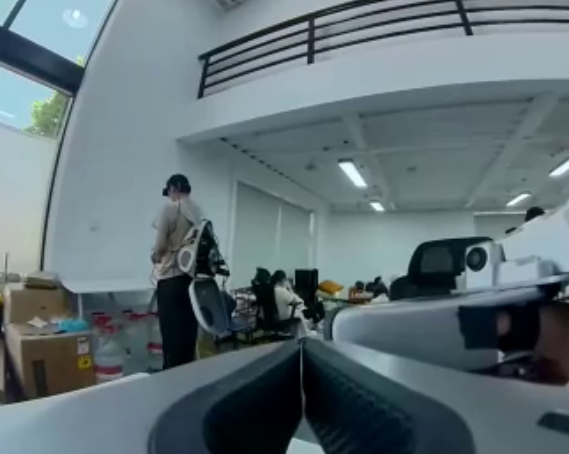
<question>Distance from the surface at (161, 18) to the person seen at (174, 267)?
(A) 4.6 m (B) 7.3 m (C) 2.9 m (D) 1.8 m</question>
<answer>C</answer>
<question>distance from camera to the person seen at (174, 267)?
(A) 3.9 m (B) 0.9 m (C) 1.9 m (D) 0.4 m</question>
<answer>C</answer>
<question>depth of the surface at (91, 311)
(A) 1.1 m (B) 1.8 m (C) 4.9 m (D) 2.9 m</question>
<answer>B</answer>
<question>Tell me how far into the scene the surface at (331, 48) sits, measured from the camera.
(A) 6.1 m (B) 3.7 m (C) 2.2 m (D) 1.3 m</question>
<answer>C</answer>
<question>If I drew a straight line from the surface at (303, 128) to the surface at (331, 48), how long would it be?
(A) 0.5 m (B) 0.2 m (C) 0.1 m (D) 0.9 m</question>
<answer>D</answer>
